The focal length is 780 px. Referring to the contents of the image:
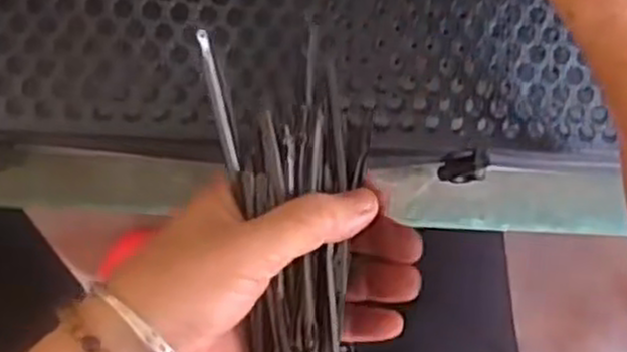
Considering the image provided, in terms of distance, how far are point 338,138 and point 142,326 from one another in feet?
0.36

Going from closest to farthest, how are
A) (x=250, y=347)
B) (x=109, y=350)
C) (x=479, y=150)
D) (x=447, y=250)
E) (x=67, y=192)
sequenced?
1. (x=109, y=350)
2. (x=250, y=347)
3. (x=479, y=150)
4. (x=67, y=192)
5. (x=447, y=250)

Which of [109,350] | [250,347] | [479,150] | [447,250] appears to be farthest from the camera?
[447,250]

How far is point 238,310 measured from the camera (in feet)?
0.94

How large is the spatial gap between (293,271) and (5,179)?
17.6 cm

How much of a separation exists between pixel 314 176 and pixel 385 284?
54 mm

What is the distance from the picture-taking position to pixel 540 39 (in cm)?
35.3

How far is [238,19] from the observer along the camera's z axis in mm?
339

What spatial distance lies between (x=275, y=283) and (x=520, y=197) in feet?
0.61

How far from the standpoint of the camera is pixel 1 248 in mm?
560

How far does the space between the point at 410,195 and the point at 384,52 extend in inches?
3.98

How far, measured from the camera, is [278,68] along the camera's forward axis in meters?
0.34

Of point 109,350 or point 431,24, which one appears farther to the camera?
point 431,24

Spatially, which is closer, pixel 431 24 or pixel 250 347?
pixel 250 347

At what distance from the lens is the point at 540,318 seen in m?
1.08

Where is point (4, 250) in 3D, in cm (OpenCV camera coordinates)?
(-21.9, 5.3, 56.0)

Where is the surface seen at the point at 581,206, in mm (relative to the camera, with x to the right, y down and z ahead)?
(149, 17, 431)

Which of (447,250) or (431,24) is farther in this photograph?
(447,250)

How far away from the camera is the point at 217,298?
0.28 m

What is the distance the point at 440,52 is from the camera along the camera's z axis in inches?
14.18

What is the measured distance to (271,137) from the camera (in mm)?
311

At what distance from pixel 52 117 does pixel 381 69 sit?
14.4 cm

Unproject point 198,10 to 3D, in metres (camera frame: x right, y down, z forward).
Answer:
(-0.049, -0.070, 0.336)
